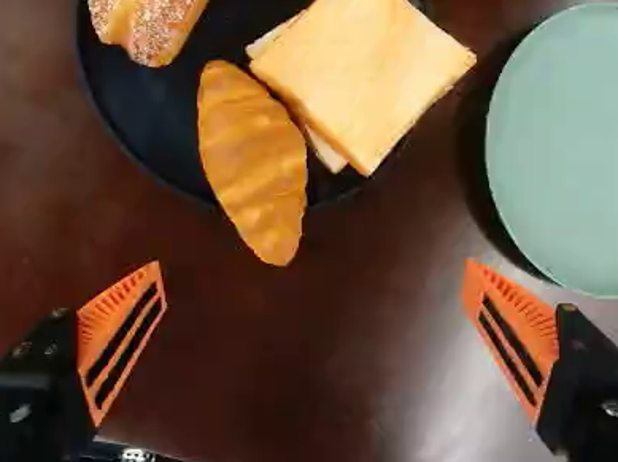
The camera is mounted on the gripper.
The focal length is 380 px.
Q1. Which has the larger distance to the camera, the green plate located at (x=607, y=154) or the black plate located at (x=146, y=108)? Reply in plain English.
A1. Seen from the camera, of the green plate located at (x=607, y=154) and the black plate located at (x=146, y=108) the further one is the green plate.

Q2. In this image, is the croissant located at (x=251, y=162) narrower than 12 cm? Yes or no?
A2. Yes

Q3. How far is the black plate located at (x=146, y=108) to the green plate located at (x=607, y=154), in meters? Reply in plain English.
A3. Going straight from the black plate located at (x=146, y=108) to the green plate located at (x=607, y=154) covers 0.383 m.

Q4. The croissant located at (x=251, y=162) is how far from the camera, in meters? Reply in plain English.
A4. The z-distance from the camera to the croissant located at (x=251, y=162) is 0.227 m.

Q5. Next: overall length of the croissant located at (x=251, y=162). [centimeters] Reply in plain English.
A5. Along its longest axis, the croissant located at (x=251, y=162) measures 11.8 cm.

